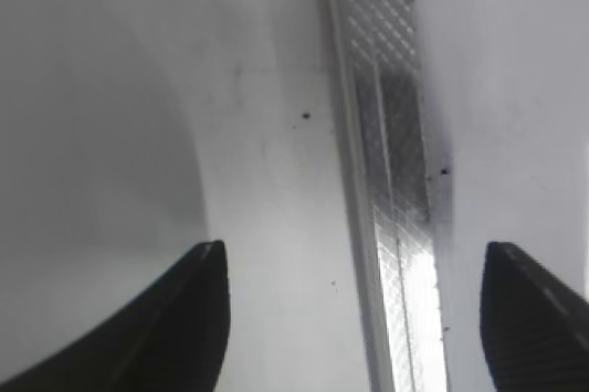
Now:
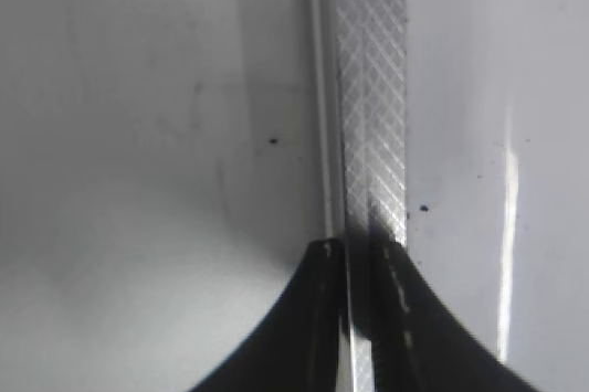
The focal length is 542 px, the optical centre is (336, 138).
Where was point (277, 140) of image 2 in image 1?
[309, 115]
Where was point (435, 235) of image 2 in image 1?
[458, 198]
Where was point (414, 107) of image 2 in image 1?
[430, 80]
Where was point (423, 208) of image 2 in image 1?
[443, 171]
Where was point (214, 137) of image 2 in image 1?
[254, 113]
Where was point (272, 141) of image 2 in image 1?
[304, 116]
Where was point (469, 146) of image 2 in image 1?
[484, 114]
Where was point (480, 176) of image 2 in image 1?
[497, 142]
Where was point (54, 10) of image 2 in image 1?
[120, 11]
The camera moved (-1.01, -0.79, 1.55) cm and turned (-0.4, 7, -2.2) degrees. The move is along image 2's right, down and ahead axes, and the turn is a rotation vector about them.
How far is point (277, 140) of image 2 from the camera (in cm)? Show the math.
In image 1: (309, 115)
Lens distortion: small
With the camera's turn undone = (309, 115) rotated by (0.4, -7, 2.2) degrees = (243, 109)
Parallax in x = 243 - 277 = -34 px
Pixels from centre = 243 - 336 = -93 px
Depth = (focal length * move right - pixels from centre * move ahead) / parallax = (542 * (-1.01) - (-93) * 1.55) / (-34) = (-547.42 - (-144.15)) / (-34) = -403.27 / (-34) = 11.9 cm
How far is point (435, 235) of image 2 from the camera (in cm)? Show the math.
In image 1: (458, 198)
Lens distortion: small
With the camera's turn undone = (458, 198) rotated by (0.4, -7, 2.2) degrees = (388, 196)
Parallax in x = 388 - 435 = -47 px
Pixels from centre = 388 - 336 = 52 px
Depth = (focal length * move right - pixels from centre * move ahead) / parallax = (542 * (-1.01) - 52 * 1.55) / (-47) = (-547.42 - 80.6) / (-47) = -628.02 / (-47) = 13.4 cm
